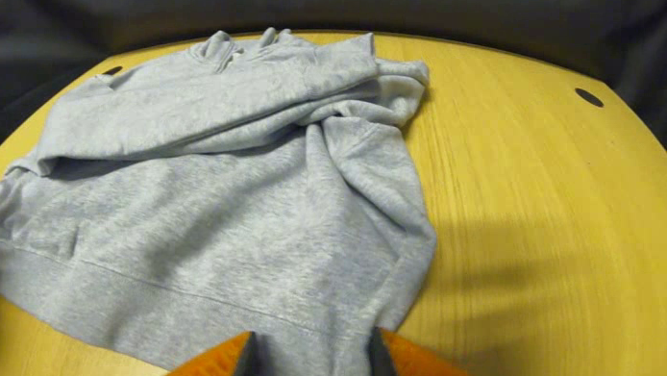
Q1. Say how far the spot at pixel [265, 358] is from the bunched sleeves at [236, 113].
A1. 18.3 cm

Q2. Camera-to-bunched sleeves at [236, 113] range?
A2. 21.3 cm

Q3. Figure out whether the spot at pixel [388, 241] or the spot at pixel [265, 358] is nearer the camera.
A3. The spot at pixel [265, 358]

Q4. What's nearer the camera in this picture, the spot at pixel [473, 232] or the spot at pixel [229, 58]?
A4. The spot at pixel [473, 232]

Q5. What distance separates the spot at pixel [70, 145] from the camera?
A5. 19.6 cm

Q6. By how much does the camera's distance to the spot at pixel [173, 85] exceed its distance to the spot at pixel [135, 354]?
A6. 17.1 cm

